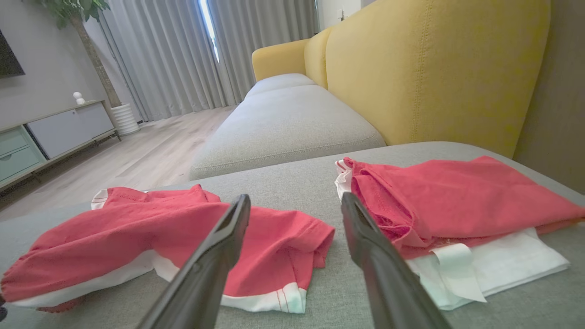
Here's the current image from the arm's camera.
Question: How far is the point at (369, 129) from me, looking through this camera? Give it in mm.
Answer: 619 millimetres

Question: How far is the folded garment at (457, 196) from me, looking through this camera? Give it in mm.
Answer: 209 millimetres

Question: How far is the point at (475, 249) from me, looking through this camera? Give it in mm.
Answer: 187 millimetres

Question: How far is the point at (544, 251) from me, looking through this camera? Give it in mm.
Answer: 176 millimetres

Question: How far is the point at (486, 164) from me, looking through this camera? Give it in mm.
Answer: 250 millimetres

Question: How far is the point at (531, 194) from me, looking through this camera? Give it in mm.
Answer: 216 millimetres

